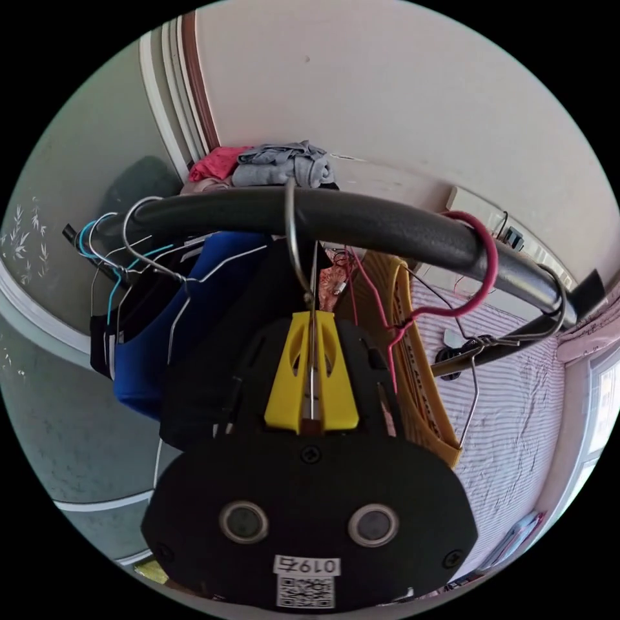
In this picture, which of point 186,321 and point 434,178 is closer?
point 186,321

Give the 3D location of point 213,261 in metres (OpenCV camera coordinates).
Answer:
(-0.150, -0.080, 0.243)

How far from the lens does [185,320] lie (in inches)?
8.53

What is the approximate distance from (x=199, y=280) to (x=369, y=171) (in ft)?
2.45

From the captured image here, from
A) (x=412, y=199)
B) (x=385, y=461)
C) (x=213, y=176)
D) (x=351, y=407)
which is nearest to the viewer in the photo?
(x=385, y=461)

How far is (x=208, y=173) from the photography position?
42.3 centimetres

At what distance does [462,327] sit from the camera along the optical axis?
0.78 meters

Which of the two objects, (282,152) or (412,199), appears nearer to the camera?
(282,152)

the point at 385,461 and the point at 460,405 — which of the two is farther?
the point at 460,405

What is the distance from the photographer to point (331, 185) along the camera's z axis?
536 millimetres

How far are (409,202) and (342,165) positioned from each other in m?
0.33

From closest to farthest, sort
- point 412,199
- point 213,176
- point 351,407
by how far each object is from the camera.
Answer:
point 351,407 < point 213,176 < point 412,199

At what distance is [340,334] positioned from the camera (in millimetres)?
97

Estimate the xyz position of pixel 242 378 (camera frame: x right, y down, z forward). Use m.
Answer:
(-0.030, 0.028, 0.072)

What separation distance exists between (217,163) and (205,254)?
1.515 ft

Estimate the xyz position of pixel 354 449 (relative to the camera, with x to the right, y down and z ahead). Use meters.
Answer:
(0.013, 0.041, 0.045)

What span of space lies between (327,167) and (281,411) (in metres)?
0.65

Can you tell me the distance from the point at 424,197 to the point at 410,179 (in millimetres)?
110

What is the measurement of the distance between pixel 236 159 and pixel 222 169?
0.06 m

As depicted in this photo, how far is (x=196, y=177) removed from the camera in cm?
43.8

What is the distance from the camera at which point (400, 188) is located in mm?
606

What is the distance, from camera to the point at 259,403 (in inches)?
2.49

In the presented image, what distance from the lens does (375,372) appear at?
0.248 feet
